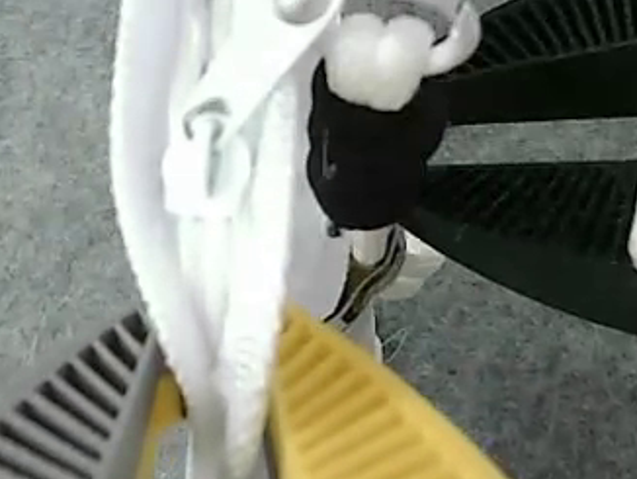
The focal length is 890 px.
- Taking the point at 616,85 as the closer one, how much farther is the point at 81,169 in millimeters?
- 180 mm
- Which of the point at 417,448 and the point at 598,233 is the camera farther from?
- the point at 598,233
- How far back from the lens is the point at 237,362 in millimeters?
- 108 mm
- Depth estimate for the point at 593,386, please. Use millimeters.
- 302 mm
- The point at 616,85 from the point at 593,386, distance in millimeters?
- 157 mm
